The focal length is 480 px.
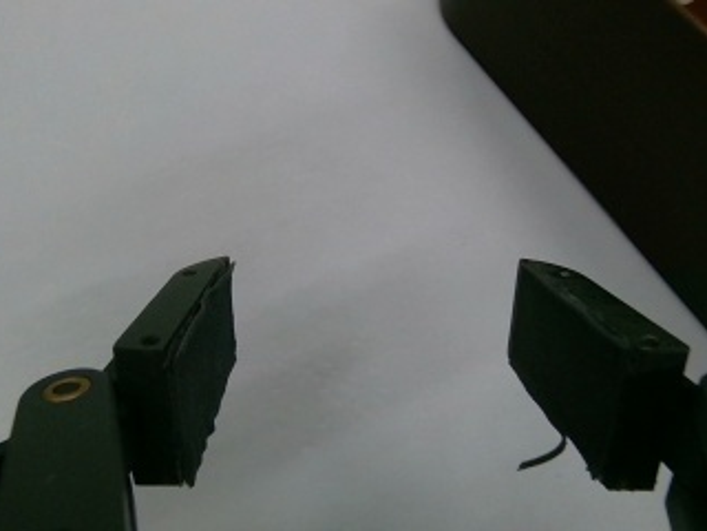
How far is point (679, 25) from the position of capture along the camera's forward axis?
0.12m

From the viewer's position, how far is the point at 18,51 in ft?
0.58

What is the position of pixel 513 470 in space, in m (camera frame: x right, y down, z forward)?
(0.044, 0.057, 0.134)

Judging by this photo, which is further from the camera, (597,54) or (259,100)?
(259,100)

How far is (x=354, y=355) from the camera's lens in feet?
0.47

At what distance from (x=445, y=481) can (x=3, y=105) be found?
0.20m

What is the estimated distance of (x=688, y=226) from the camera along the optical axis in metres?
0.14

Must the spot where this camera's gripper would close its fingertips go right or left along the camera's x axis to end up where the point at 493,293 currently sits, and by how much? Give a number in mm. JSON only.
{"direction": "right", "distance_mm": 40}

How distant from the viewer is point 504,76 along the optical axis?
182 millimetres

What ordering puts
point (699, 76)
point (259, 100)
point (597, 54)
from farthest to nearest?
point (259, 100) > point (597, 54) > point (699, 76)

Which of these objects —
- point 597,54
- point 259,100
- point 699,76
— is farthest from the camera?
point 259,100

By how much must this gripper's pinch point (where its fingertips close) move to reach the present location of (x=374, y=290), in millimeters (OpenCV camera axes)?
(2, 2, 39)

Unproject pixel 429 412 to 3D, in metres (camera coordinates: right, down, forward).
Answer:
(0.022, 0.042, 0.139)

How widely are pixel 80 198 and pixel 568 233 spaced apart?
166mm

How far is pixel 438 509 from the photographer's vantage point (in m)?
0.13

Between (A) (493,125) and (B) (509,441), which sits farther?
(A) (493,125)

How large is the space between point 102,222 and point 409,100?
11.9cm

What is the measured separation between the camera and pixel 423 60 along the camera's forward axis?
7.56 inches

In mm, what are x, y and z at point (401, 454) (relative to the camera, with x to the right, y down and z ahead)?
(13, 52, 133)

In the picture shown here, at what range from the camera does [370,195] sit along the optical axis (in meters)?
0.17

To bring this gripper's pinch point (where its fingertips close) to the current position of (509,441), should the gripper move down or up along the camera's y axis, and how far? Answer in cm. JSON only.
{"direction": "down", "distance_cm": 4.3}

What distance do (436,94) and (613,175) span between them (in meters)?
0.07

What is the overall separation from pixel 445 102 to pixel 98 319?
0.472 ft

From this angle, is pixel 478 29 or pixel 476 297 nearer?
pixel 476 297

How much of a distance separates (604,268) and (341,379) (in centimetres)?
9.5

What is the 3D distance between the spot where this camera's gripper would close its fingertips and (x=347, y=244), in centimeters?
4.7

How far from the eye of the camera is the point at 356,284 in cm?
15.2
